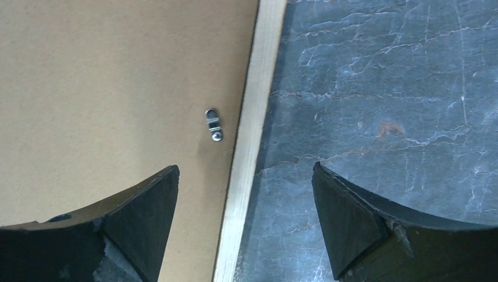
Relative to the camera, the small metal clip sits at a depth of 18 centimeters.
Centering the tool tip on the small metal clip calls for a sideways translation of 2 centimeters left.
